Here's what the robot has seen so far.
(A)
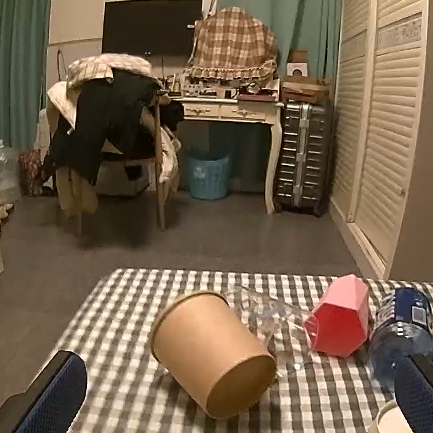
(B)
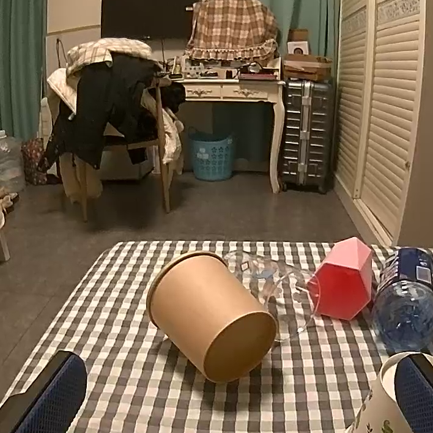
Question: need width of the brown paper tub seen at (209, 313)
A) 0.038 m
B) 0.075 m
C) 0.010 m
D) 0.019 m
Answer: B

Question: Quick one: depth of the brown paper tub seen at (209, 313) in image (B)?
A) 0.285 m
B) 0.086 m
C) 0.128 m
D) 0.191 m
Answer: A

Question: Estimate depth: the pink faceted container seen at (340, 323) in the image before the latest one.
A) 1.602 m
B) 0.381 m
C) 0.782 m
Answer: B

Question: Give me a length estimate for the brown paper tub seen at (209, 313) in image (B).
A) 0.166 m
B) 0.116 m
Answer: B

